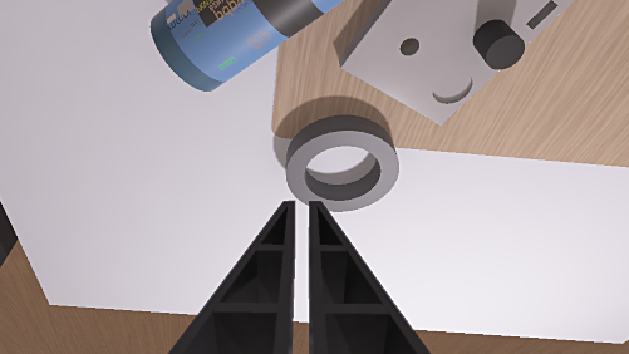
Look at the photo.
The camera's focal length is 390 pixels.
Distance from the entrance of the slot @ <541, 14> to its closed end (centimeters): 1.1 cm
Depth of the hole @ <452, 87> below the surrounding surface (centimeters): 0.4 cm
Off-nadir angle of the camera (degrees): 45°
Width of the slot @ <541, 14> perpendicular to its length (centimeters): 0.8 cm
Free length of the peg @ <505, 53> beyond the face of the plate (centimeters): 2.8 cm
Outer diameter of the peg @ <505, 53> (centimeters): 2.7 cm
